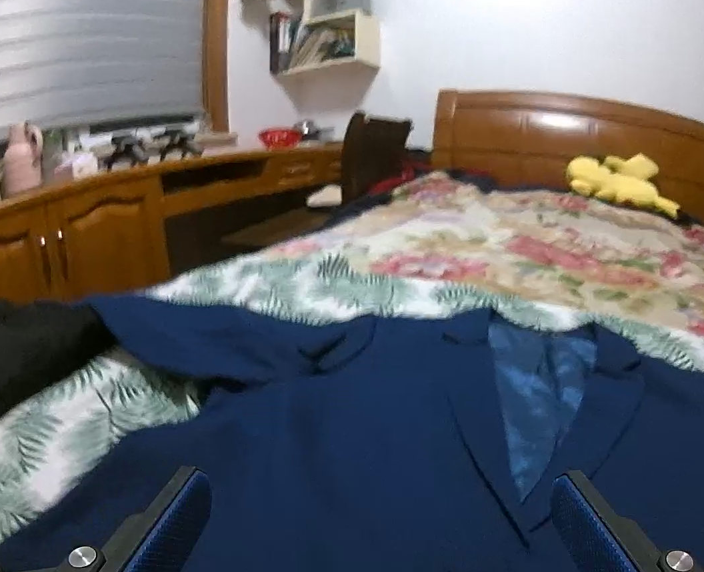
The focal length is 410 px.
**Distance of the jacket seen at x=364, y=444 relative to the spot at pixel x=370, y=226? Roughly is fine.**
36 in.

